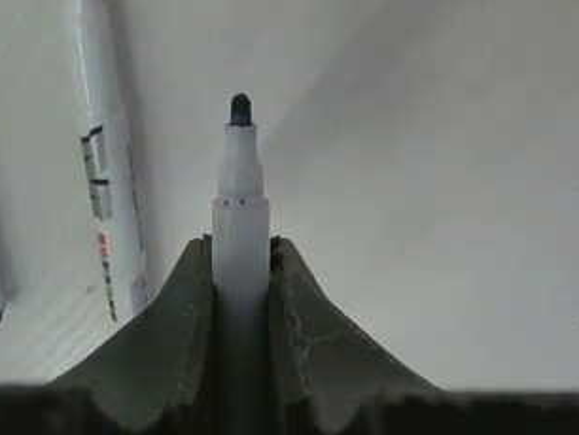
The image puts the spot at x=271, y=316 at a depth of 11.0 centimeters.
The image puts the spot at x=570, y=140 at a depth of 17.1 centimeters.
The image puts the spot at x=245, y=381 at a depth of 11.8 centimeters.
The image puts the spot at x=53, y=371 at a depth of 20.3 centimeters.
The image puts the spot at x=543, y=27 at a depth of 15.0 centimeters.
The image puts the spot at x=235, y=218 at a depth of 11.3 centimeters.
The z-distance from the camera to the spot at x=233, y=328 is 11.7 centimeters.
